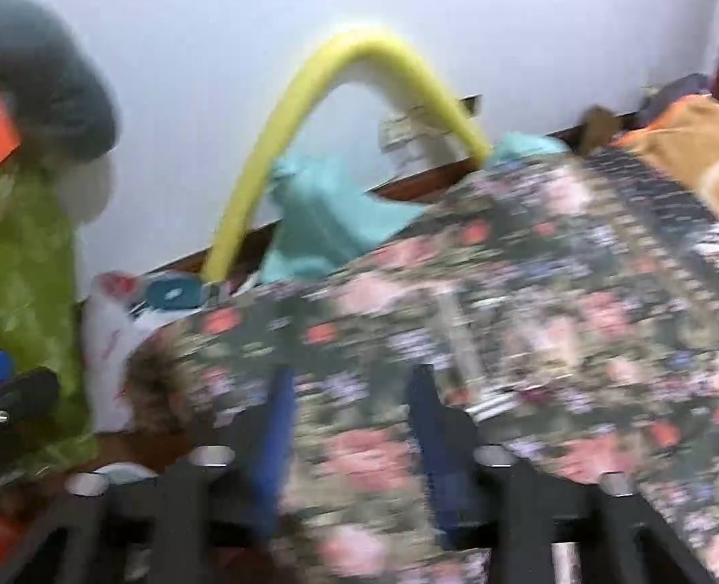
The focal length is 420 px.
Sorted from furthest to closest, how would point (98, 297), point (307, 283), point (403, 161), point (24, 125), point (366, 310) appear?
point (403, 161) → point (98, 297) → point (24, 125) → point (307, 283) → point (366, 310)

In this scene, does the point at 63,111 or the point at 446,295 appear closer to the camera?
the point at 446,295

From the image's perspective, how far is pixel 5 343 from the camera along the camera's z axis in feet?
1.17

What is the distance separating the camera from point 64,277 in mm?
567

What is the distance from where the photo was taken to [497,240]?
0.39 m

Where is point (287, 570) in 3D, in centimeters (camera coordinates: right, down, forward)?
(-4.6, 18.4, 22.8)

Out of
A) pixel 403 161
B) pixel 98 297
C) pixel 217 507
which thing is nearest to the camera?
pixel 217 507

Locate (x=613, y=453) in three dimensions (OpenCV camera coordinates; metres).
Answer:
(0.181, 0.116, 0.242)

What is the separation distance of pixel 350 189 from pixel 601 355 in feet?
1.91

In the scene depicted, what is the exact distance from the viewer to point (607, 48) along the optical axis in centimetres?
117.7

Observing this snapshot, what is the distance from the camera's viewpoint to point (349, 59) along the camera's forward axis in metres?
0.78

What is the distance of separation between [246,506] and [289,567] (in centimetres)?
21.3

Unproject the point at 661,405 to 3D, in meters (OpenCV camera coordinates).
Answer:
(0.257, 0.099, 0.277)

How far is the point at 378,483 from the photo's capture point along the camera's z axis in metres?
0.24

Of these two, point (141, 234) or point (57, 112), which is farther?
point (141, 234)

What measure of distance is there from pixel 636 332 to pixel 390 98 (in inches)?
32.14

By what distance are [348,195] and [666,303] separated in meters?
0.59

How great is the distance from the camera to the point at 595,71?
1.23 metres

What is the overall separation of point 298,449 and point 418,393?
0.606 ft

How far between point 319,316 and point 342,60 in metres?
0.66

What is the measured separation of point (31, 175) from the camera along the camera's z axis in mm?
542

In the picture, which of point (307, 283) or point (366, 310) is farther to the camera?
point (307, 283)

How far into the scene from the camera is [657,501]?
23.4 centimetres
